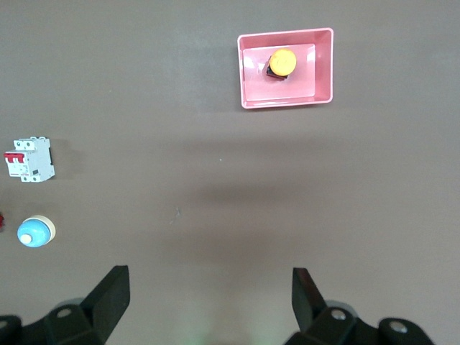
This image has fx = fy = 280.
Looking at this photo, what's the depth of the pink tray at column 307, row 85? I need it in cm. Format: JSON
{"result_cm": 49.7}
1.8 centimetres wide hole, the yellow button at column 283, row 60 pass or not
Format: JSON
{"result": false}
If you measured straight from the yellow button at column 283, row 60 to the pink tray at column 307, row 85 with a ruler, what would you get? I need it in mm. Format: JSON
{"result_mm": 106}
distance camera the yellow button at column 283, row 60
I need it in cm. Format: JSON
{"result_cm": 41.0}
